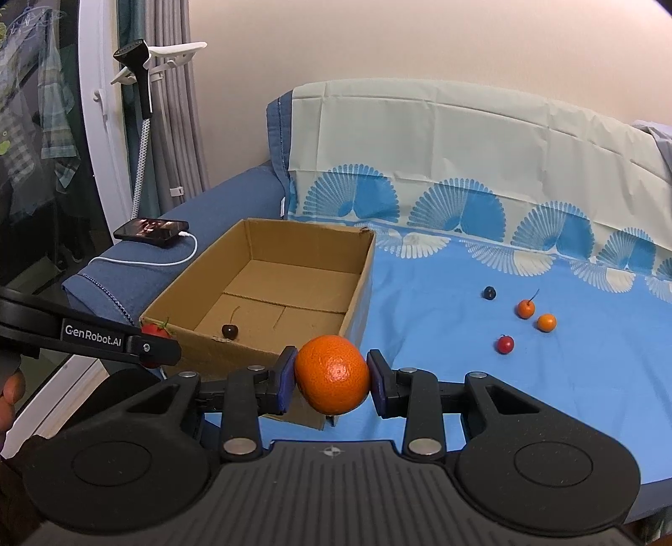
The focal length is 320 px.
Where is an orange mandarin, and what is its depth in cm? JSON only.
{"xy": [332, 374], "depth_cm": 11.4}
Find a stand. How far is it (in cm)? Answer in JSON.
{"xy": [176, 50], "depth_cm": 61.0}
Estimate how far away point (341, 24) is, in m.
0.735
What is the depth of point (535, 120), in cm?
61.2
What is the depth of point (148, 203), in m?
0.908
